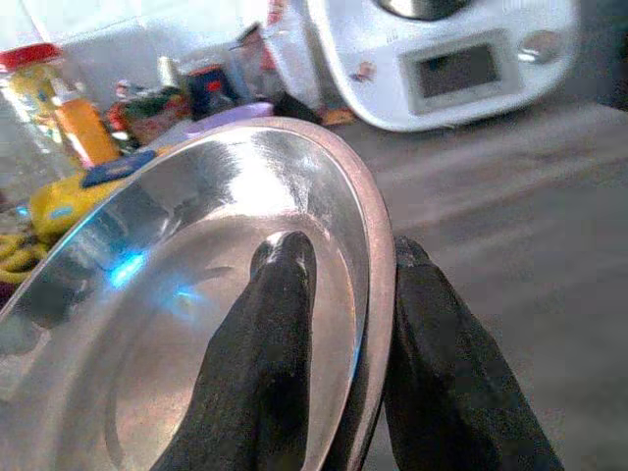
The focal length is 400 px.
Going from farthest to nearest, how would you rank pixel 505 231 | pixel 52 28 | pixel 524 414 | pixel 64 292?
pixel 52 28 → pixel 505 231 → pixel 64 292 → pixel 524 414

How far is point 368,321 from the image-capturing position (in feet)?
0.236

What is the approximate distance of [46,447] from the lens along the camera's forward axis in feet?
0.473

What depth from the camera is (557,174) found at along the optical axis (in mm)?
293

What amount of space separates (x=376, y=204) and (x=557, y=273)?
0.532 ft

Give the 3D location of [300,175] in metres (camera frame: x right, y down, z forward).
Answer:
(-0.005, -0.020, 0.140)

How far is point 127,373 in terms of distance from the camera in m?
0.160

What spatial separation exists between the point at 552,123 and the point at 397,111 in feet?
0.491

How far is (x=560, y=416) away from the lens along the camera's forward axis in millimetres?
145

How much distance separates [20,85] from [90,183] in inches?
12.05

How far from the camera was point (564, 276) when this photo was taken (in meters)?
0.203

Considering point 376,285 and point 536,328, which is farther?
point 536,328

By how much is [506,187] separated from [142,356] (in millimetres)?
267

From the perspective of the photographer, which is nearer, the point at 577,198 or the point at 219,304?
the point at 219,304

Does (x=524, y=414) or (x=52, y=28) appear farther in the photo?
(x=52, y=28)

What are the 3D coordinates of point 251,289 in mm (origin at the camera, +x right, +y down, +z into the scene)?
(-12, 11, 75)

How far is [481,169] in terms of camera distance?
338 millimetres

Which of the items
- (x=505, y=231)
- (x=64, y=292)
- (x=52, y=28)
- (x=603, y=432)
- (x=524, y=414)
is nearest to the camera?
(x=524, y=414)

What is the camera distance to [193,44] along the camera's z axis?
2.268 ft

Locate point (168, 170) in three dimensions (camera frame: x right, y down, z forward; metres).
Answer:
(-0.064, -0.027, 0.174)

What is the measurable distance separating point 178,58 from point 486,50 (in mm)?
520

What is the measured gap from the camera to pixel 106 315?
174mm

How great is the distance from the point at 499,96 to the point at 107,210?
0.387m
